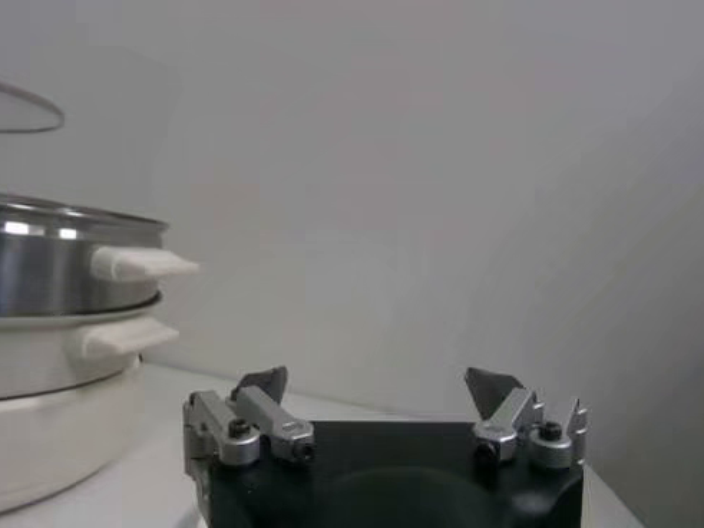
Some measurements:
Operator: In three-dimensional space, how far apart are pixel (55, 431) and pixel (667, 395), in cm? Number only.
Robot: 73.6
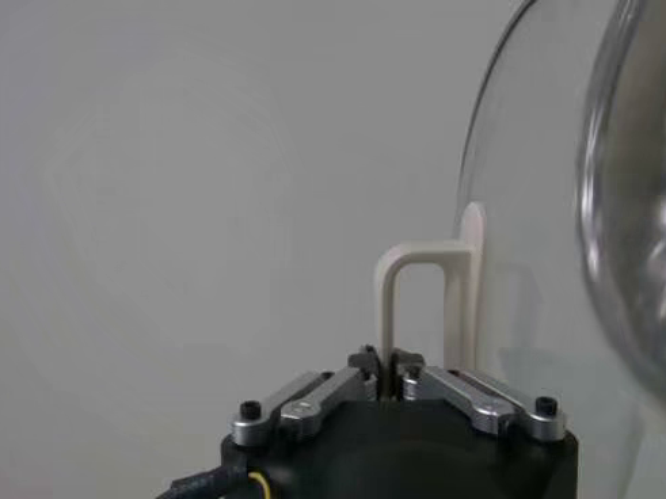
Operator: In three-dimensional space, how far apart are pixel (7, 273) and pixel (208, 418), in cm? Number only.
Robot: 29.6
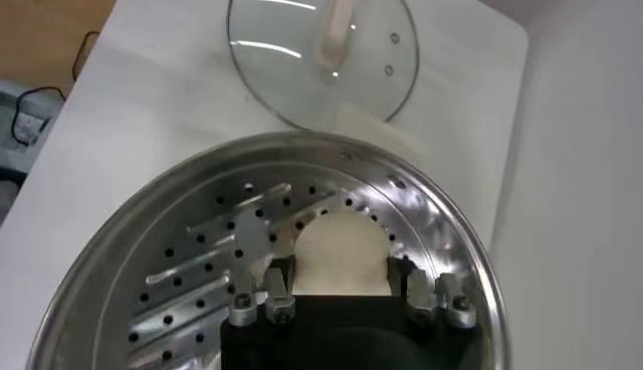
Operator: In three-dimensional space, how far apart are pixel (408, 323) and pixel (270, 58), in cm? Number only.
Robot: 39.1
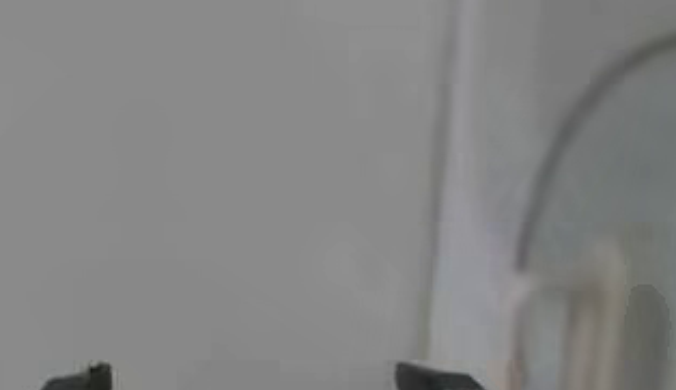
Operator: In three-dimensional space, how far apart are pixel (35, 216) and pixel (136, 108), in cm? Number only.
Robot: 13.7
